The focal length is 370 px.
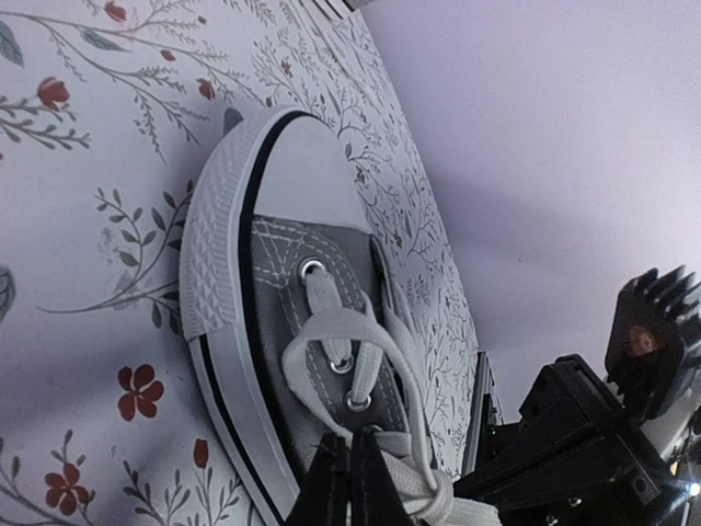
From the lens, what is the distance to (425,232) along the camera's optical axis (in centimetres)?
45.1

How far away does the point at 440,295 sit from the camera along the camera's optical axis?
438 mm

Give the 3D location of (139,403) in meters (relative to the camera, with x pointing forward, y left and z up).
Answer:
(0.089, 0.059, -0.041)

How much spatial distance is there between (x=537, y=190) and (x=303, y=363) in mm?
570

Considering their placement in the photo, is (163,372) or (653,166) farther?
(653,166)

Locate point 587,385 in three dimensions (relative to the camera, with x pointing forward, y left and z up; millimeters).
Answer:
(148, -117, -62)

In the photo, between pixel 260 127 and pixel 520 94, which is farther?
pixel 520 94

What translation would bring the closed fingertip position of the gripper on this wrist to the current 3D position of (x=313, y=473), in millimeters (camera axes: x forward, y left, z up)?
(-23, 7, 5)

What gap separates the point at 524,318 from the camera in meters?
0.63

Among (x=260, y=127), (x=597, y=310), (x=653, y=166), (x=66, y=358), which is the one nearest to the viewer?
(x=66, y=358)

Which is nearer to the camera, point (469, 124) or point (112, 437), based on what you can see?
point (112, 437)

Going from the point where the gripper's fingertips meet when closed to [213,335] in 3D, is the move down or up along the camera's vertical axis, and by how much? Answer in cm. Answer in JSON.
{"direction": "up", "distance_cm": 3.0}

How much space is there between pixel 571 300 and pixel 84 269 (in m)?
0.70

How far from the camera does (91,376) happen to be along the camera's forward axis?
79 millimetres

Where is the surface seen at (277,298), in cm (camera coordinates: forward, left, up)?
(10.9, 2.1, -1.2)

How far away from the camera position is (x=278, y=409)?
0.10 m

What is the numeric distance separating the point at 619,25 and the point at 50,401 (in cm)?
75.9

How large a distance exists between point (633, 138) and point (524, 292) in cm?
33.4

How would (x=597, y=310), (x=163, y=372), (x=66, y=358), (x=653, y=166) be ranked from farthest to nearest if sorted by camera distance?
(x=597, y=310) → (x=653, y=166) → (x=163, y=372) → (x=66, y=358)

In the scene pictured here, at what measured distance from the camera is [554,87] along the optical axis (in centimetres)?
49.7

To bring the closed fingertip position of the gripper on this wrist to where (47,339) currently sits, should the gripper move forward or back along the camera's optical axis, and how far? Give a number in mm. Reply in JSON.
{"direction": "back", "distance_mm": 23}

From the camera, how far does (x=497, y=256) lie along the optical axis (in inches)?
23.97

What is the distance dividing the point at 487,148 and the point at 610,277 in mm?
321

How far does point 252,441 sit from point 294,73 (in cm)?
22.8

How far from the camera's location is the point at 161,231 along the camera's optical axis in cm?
11.3

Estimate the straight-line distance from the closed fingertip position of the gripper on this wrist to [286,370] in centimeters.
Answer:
2.8

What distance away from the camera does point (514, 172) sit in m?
0.56
